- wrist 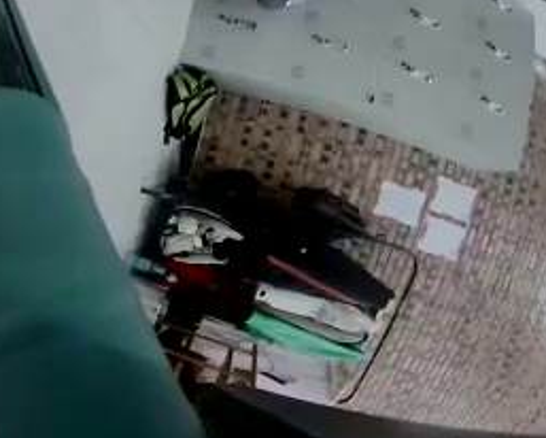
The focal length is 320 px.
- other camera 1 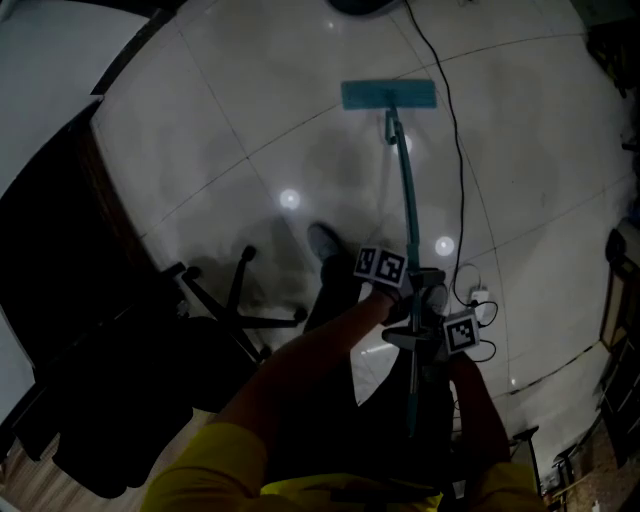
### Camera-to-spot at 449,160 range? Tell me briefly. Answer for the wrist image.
That's 2.11 metres.

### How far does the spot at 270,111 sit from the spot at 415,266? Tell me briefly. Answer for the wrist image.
Best guess: 1.35 metres.

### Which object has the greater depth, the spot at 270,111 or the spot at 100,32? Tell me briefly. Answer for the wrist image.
That's the spot at 270,111.

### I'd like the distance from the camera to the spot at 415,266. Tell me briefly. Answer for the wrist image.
About 2.16 metres.

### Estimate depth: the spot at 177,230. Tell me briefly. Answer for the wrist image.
Looks like 1.59 metres.

